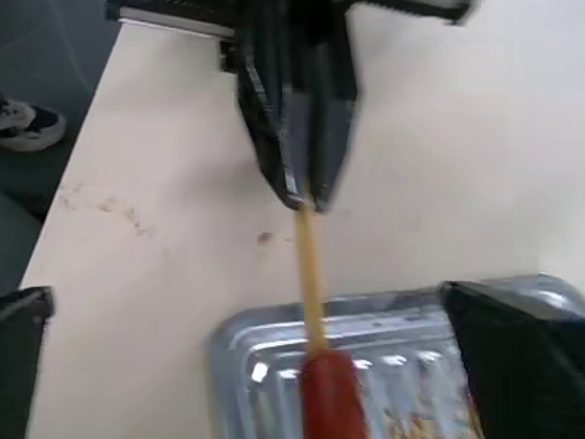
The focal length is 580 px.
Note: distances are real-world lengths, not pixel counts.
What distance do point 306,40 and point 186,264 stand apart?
94mm

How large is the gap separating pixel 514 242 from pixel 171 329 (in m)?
0.143

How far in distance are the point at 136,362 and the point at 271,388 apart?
0.047 meters

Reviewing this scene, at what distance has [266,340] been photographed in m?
0.195

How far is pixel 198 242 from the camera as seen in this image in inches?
8.72

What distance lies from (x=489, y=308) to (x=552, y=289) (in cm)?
14.3

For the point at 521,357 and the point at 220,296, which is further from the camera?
the point at 220,296

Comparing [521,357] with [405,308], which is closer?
[521,357]

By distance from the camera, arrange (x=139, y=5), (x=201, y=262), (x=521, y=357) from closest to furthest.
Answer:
(x=521, y=357)
(x=139, y=5)
(x=201, y=262)

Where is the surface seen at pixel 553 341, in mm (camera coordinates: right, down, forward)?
(32, 15, 74)

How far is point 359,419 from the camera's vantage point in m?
0.134

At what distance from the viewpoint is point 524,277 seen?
0.736ft

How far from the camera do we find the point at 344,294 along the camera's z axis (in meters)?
0.219

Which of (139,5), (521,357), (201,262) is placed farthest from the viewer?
(201,262)

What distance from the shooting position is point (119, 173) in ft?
0.759

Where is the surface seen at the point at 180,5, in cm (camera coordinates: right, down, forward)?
(-3.5, -6.7, 18.1)

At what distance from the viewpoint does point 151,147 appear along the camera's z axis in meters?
0.242

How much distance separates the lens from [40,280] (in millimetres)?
198

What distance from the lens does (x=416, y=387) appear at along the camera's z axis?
7.97 inches

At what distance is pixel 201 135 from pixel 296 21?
3.63 inches

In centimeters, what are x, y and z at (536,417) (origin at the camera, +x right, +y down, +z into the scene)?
(3.1, 2.5, 7.5)

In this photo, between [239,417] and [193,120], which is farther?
[193,120]

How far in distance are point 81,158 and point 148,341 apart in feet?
0.278
